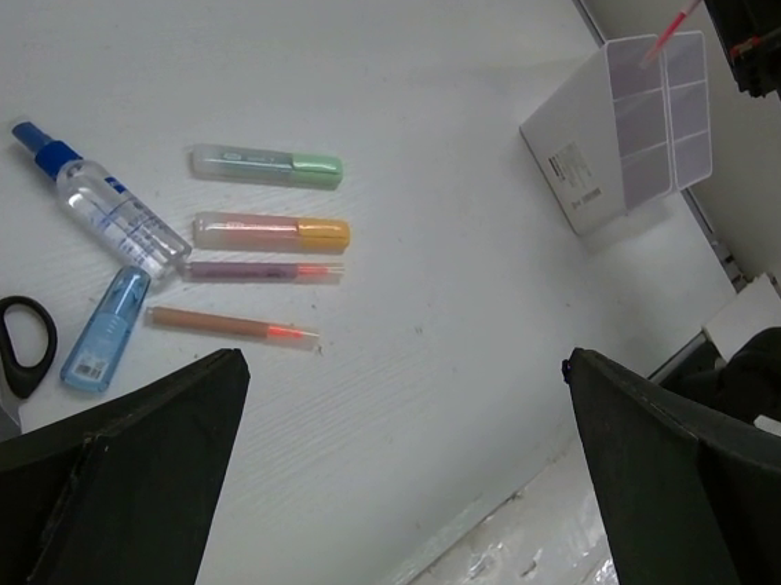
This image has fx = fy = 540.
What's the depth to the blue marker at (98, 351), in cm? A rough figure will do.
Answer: 33
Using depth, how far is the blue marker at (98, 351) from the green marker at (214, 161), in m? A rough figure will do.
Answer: 0.16
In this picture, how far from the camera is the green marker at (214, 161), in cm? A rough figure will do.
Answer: 40
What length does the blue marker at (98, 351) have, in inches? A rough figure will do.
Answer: 3
